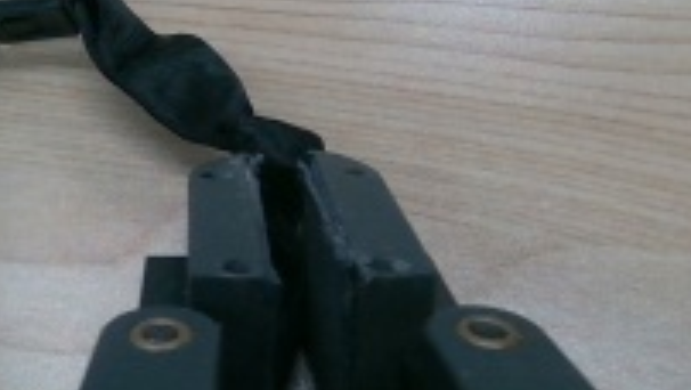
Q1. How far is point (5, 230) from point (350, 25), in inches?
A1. 2.8 in

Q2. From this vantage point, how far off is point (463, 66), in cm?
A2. 13.4 cm

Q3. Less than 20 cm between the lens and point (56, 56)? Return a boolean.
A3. true

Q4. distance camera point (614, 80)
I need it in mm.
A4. 133 mm

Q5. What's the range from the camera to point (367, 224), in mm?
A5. 81 mm

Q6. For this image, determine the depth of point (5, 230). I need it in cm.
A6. 11.6 cm

